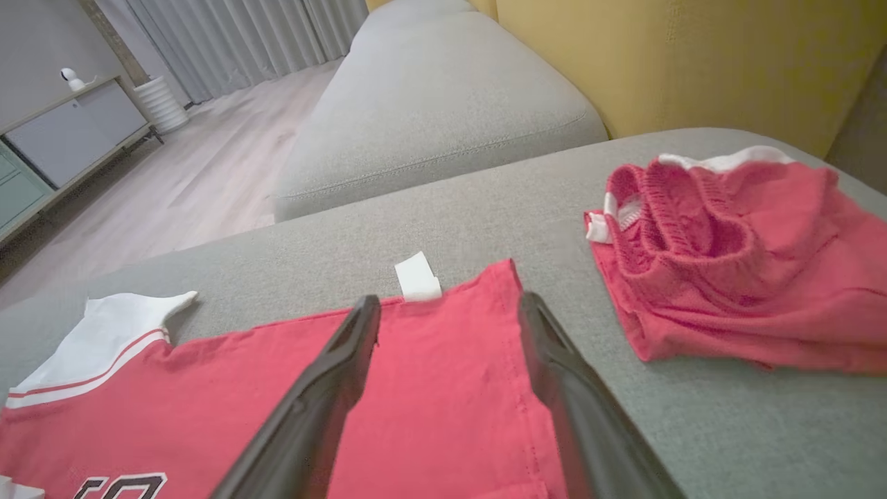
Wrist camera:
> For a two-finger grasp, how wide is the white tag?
1.0 inches
